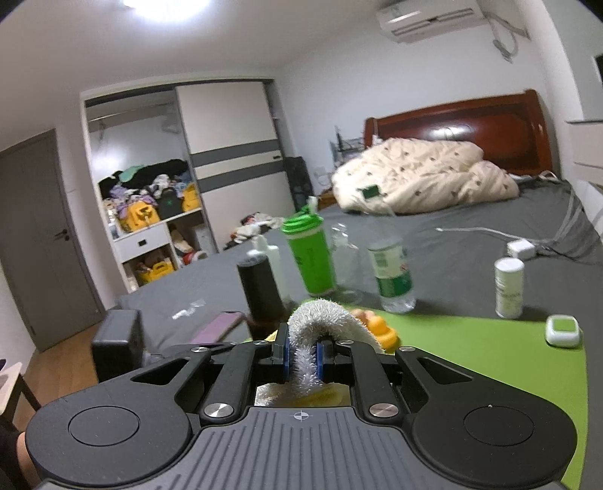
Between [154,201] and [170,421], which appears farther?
[154,201]

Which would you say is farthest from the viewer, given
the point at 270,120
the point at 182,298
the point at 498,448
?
the point at 270,120

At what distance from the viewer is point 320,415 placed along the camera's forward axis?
5.6 cm

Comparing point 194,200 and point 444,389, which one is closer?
point 444,389

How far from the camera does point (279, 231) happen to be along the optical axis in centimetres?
142.8

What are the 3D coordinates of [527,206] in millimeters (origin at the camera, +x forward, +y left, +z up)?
(806, -868, 208)

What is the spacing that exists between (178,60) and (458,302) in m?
2.627

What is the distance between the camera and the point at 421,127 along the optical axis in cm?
187.3

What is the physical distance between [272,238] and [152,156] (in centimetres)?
198.0

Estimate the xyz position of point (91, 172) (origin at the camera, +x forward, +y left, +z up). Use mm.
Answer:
(1711, 1680, 713)

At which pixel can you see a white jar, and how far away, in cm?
(508,288), 33.0 cm

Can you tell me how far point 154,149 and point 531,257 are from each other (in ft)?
9.899

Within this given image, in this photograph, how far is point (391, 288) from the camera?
1.544ft

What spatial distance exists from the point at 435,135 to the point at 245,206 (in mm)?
1841

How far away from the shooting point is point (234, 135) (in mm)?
2558

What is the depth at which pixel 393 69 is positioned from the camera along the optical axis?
1.863 metres

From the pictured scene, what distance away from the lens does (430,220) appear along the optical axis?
38.08 inches

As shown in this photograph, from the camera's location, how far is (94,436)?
36mm

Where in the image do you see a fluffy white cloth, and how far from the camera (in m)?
[320,320], 0.118 m
